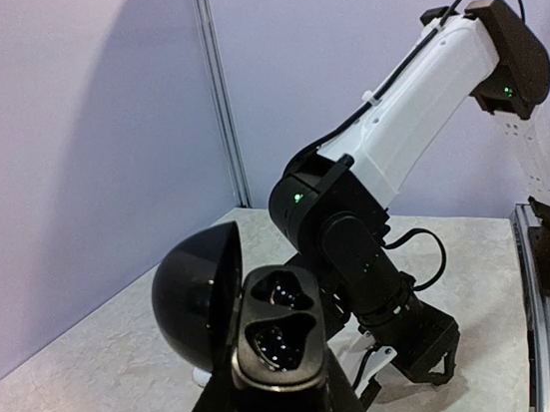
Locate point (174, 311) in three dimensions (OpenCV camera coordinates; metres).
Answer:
(-0.024, 0.025, 0.076)

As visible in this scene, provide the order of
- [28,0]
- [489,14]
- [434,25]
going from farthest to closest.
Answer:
1. [28,0]
2. [434,25]
3. [489,14]

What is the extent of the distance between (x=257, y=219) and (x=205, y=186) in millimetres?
167

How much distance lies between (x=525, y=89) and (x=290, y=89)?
0.621 metres

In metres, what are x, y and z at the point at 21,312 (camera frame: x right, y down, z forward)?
(-0.450, 0.197, 0.470)

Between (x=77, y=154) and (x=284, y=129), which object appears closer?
(x=77, y=154)

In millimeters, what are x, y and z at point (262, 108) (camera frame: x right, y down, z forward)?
(-34, -256, 867)

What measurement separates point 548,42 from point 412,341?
0.625 m

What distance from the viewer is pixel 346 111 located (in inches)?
29.69

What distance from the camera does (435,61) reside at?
8.88 inches

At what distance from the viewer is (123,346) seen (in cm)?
47.8

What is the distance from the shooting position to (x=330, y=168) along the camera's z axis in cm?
23.5

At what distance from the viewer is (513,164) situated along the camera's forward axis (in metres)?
0.597

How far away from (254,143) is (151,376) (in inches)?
26.29

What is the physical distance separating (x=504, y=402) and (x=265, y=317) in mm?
364

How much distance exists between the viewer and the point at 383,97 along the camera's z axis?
0.242m

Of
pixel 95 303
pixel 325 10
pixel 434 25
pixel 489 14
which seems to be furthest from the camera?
pixel 325 10

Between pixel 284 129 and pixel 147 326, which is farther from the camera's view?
pixel 284 129

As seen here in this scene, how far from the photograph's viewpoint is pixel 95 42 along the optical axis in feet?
1.853

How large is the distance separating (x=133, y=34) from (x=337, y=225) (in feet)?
2.234

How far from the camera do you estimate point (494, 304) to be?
404 millimetres

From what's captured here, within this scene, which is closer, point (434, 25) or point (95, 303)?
point (434, 25)

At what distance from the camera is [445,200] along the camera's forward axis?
2.333 feet
